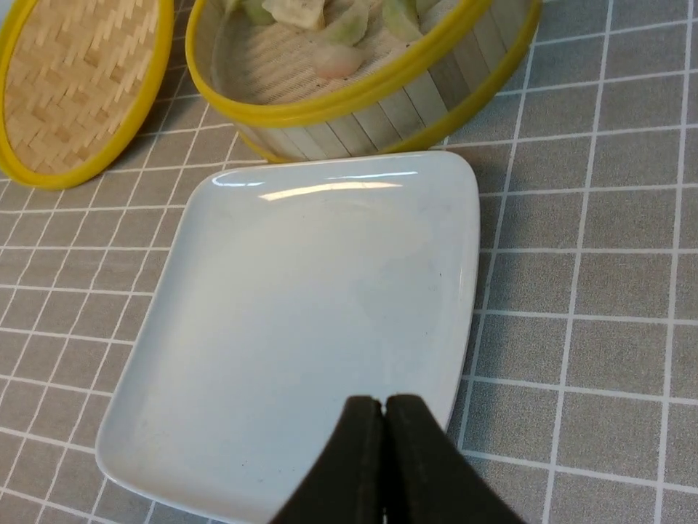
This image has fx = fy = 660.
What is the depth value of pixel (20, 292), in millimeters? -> 611 millimeters
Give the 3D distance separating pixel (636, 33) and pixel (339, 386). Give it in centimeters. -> 28.9 centimeters
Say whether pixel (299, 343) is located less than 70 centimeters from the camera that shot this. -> Yes
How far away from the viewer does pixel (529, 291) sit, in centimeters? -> 37.0 centimeters
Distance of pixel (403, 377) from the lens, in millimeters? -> 378 millimeters
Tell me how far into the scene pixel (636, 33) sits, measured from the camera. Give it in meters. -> 0.419 meters
